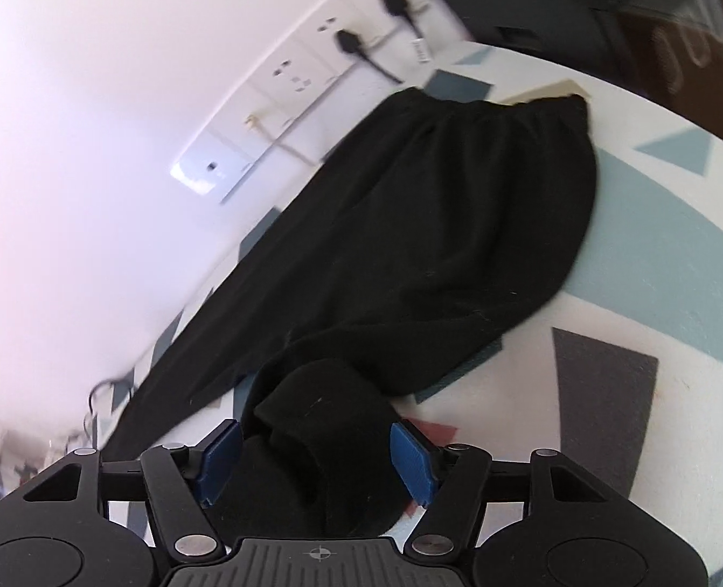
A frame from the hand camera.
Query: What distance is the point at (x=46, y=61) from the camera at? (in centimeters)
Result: Approximately 36.4 cm
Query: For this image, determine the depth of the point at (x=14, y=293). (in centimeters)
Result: Approximately 56.1 cm
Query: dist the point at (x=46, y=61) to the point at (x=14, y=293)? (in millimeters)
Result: Approximately 449 mm
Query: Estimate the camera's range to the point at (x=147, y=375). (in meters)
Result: Approximately 0.588 m
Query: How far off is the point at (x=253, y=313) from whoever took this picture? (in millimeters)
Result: Approximately 397 mm
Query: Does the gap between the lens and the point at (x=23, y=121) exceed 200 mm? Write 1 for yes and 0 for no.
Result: 1
